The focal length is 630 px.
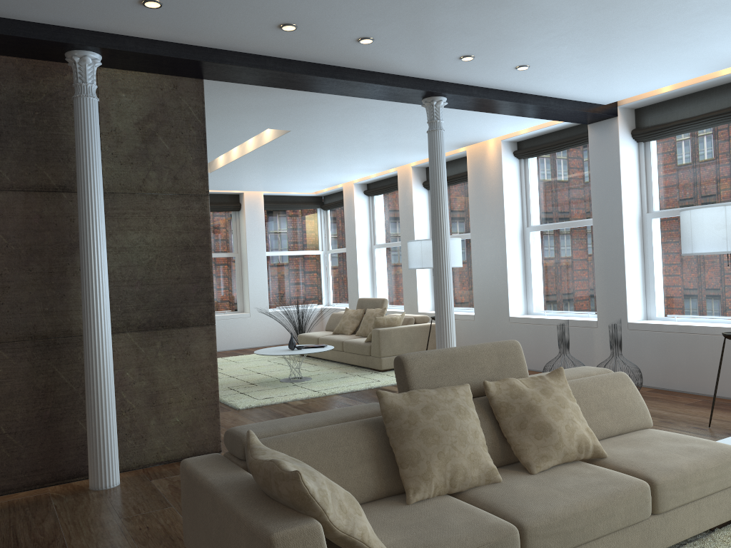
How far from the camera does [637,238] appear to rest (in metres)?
6.92

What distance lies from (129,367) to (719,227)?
4452 millimetres

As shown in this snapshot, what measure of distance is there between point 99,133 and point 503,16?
9.23 ft

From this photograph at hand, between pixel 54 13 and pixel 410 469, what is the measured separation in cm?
337

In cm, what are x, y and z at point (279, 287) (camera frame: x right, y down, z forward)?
(-175, 27, 1286)

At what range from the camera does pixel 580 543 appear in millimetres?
2522

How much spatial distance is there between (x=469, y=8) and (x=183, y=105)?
2.23 m

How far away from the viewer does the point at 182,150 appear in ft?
15.8

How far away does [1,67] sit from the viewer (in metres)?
4.20

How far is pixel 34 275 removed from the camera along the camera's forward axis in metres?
4.28

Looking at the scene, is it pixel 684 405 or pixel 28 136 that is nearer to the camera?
pixel 28 136

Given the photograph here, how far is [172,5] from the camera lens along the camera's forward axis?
378cm

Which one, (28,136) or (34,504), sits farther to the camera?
(28,136)

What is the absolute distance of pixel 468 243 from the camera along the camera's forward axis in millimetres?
9489

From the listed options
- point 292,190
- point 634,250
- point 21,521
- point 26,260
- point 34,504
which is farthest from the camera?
point 292,190

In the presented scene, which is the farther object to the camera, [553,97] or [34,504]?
[553,97]

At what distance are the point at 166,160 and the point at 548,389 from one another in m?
3.21

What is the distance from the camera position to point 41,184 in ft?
14.1

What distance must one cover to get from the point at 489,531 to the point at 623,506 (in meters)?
0.71

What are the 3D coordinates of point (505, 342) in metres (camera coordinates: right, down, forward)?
(0.74, 0.36, 3.37)

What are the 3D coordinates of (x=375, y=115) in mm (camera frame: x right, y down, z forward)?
(109, -1671, 6692)

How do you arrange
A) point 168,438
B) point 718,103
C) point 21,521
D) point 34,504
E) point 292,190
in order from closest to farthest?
point 21,521, point 34,504, point 168,438, point 718,103, point 292,190

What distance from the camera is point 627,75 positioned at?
5.68 metres
